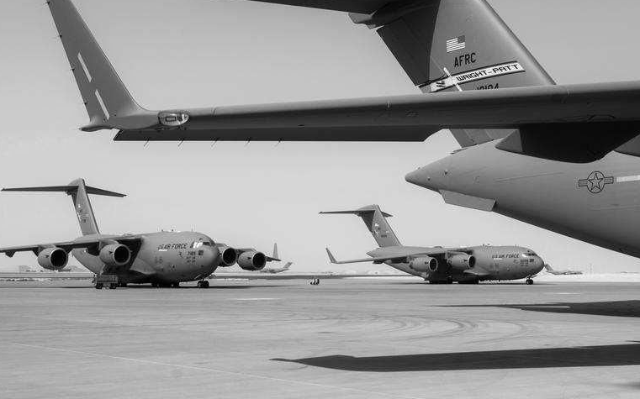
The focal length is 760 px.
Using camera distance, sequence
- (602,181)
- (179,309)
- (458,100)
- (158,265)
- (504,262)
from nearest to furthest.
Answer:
(458,100) < (602,181) < (179,309) < (158,265) < (504,262)

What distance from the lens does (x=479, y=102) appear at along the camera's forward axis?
7.79 m

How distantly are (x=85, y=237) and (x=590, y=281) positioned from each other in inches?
1719

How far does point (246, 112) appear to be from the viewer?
25.2 feet

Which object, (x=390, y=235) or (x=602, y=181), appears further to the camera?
(x=390, y=235)

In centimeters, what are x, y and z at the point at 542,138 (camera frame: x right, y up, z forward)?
(276, 76, 946)

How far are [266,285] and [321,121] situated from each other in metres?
38.5

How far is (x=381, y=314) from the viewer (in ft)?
53.8

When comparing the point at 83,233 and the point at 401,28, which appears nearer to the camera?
the point at 401,28

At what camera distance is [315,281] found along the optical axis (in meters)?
49.8

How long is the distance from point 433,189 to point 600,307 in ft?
21.4

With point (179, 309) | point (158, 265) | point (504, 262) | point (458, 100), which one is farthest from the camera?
point (504, 262)

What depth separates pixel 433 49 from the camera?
47.6ft

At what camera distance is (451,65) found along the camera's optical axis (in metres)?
14.3

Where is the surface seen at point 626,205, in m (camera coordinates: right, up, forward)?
(5.19, -0.10, 12.98)

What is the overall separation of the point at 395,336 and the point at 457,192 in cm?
431

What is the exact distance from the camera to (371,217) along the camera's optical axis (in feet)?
176

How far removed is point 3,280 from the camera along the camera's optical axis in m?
75.2

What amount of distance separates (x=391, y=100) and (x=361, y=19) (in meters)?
7.08

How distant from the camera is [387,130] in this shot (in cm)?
949

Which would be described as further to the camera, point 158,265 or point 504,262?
point 504,262

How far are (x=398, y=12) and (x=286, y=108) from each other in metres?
7.42

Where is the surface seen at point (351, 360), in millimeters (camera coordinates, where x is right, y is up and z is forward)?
(359, -1814, 8570)
